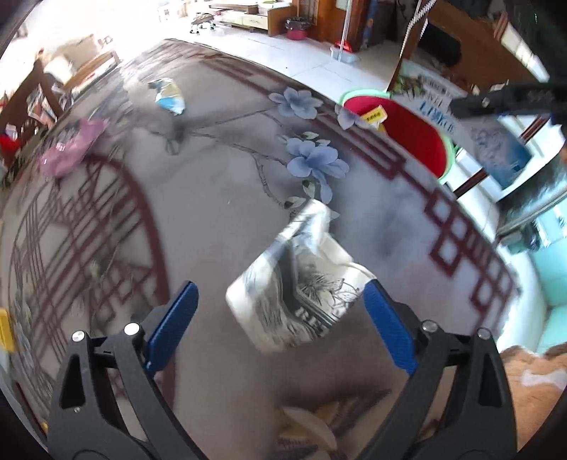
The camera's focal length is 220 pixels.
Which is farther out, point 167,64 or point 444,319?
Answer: Point 167,64.
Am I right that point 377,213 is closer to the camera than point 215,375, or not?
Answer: No.
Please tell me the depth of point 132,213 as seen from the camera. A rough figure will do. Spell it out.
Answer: Eighteen centimetres.
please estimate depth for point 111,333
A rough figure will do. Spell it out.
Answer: Thirteen centimetres.
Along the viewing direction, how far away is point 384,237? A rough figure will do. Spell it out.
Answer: Seventeen centimetres.
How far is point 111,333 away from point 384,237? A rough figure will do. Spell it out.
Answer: Twenty-six centimetres.
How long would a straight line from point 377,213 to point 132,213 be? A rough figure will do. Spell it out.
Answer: Twenty-three centimetres.
